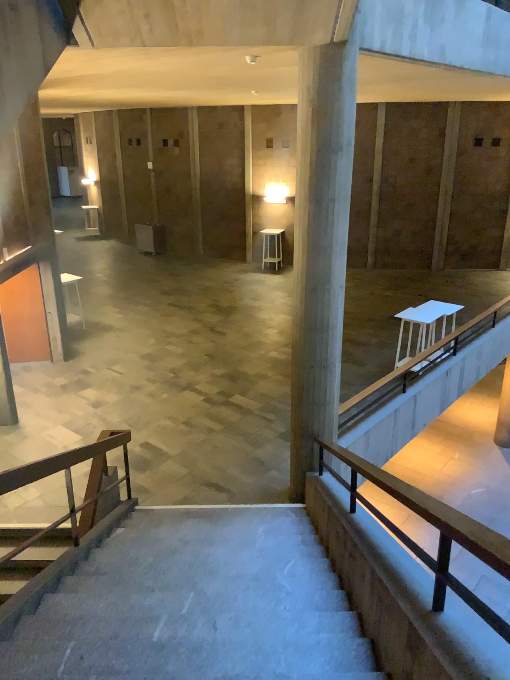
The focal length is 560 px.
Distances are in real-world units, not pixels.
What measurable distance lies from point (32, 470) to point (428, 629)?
2.49 metres

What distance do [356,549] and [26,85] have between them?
12.3 feet

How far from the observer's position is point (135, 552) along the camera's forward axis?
449cm

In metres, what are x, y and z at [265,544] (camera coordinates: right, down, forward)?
(0.10, 1.79, 4.75)

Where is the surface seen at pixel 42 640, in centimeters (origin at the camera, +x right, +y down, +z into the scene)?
(-109, 159, 291)

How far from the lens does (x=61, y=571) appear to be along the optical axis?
3893 mm

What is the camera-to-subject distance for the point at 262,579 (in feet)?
12.6

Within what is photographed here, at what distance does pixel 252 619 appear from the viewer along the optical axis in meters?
3.12

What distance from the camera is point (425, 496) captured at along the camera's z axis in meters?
2.23

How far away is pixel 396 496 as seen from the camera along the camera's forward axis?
2.47 m

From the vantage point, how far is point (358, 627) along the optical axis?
3.03 meters

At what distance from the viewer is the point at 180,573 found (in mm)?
3959

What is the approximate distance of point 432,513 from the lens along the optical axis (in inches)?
81.2

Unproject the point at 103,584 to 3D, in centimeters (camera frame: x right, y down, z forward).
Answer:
(-100, 168, 376)
